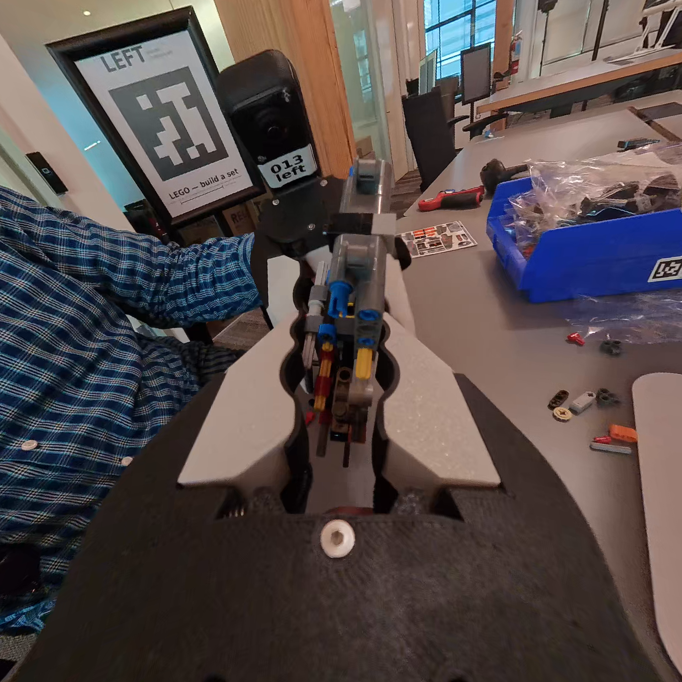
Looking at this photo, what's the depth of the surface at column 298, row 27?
554 mm.
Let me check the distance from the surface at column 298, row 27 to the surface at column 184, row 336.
1620 mm.
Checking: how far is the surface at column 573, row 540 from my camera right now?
53 mm.
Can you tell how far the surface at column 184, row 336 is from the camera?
1778 mm.
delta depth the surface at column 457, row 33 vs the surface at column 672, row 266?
4206 mm.
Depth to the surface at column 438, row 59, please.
4754 mm.
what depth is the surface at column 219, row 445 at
69 mm.
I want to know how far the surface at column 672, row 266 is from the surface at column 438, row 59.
6511 mm.
